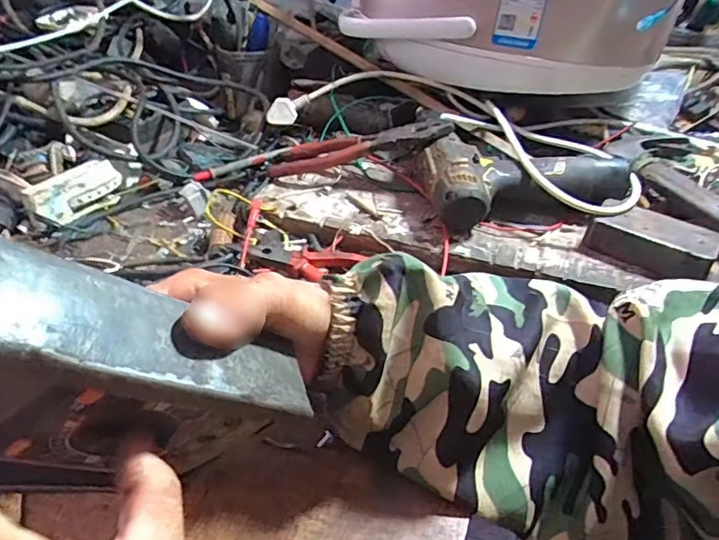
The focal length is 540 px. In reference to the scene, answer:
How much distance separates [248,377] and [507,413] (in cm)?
18.3

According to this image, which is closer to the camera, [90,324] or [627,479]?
[90,324]

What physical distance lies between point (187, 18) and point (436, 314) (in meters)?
0.671

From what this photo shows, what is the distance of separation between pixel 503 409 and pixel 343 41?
524 millimetres

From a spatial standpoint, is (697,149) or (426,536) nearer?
(426,536)

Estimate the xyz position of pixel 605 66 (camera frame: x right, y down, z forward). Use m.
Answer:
(0.264, -0.218, 0.581)

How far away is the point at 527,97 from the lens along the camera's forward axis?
2.063 ft

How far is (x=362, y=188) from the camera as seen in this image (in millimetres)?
591

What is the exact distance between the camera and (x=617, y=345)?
35.8 centimetres

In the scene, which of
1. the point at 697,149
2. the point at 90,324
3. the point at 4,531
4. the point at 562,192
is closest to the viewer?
the point at 4,531

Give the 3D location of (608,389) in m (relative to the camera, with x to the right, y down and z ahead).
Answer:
(0.161, 0.077, 0.349)

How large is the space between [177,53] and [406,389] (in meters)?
0.680

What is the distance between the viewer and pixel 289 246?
537 millimetres

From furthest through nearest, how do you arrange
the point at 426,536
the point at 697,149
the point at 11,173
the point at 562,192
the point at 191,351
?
the point at 697,149, the point at 11,173, the point at 562,192, the point at 426,536, the point at 191,351

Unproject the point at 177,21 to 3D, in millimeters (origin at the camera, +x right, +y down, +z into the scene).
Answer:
(-265, -361, 786)

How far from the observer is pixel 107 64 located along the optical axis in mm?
639

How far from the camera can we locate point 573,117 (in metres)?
0.662

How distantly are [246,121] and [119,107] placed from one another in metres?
0.161

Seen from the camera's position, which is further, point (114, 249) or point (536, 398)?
point (114, 249)

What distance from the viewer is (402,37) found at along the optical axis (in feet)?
2.054

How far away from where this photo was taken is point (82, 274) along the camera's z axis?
20.4 centimetres

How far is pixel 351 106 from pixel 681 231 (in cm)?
38.6

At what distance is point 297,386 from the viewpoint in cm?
28.3
